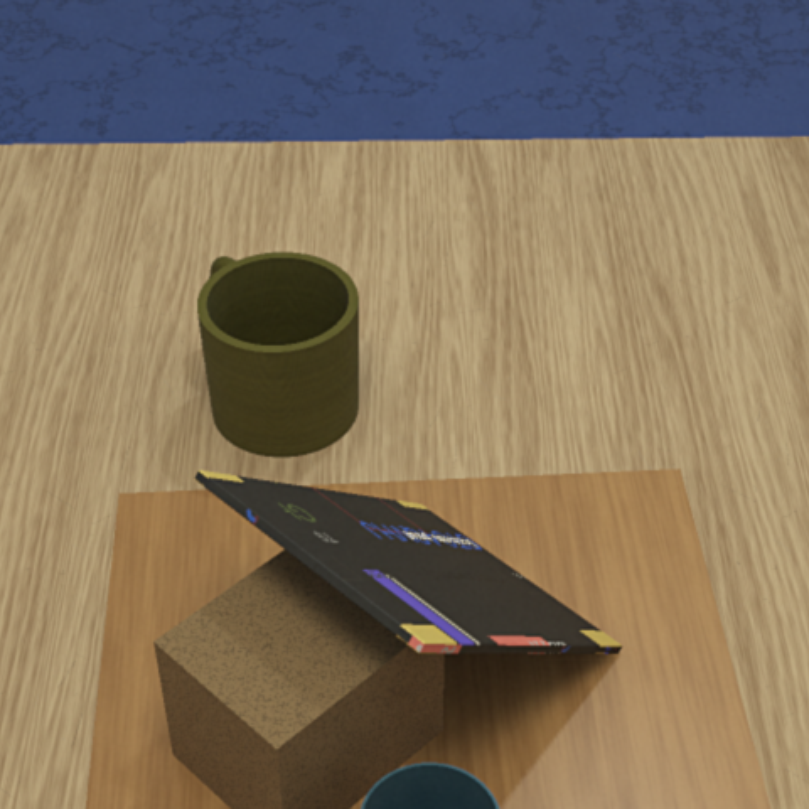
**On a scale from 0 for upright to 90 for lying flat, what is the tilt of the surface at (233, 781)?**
0°

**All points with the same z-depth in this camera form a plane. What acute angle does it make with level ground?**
48°

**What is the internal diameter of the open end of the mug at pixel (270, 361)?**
0.068 meters

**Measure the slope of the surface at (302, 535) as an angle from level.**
41°

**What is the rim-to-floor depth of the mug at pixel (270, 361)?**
0.061 meters

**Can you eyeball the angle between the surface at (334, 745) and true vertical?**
0°

